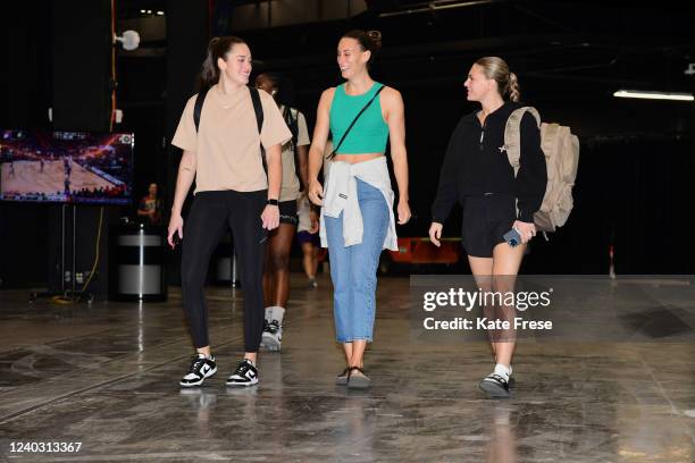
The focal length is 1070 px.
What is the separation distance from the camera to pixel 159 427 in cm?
404

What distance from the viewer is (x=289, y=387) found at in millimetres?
5062

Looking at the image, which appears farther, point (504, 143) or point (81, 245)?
point (81, 245)

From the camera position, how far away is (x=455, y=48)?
18125mm

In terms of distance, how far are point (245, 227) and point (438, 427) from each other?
1462 millimetres

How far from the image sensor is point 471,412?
4.43 meters

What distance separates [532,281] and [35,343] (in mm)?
11272

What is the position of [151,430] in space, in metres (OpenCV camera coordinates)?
(-0.73, 0.74, 3.97)

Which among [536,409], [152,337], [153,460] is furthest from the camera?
[152,337]

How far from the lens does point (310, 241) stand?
14414 mm

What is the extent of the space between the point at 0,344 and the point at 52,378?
1.72m

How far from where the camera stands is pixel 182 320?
865 centimetres

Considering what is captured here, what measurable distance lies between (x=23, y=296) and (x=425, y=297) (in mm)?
4531

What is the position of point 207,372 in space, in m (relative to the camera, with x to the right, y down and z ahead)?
(-0.67, 0.67, 5.10)

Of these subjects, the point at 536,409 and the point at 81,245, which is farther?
the point at 81,245

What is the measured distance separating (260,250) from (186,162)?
56 centimetres

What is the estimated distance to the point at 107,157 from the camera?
10.5 metres

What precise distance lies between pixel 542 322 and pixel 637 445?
18.1ft

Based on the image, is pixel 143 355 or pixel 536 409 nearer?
pixel 536 409

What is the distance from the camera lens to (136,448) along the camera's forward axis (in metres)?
3.65

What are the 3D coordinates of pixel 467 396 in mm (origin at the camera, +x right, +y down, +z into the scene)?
(544, 750, 4859)

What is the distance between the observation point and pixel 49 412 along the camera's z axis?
4359 millimetres

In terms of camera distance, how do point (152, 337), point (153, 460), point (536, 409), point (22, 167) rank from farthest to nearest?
point (22, 167)
point (152, 337)
point (536, 409)
point (153, 460)
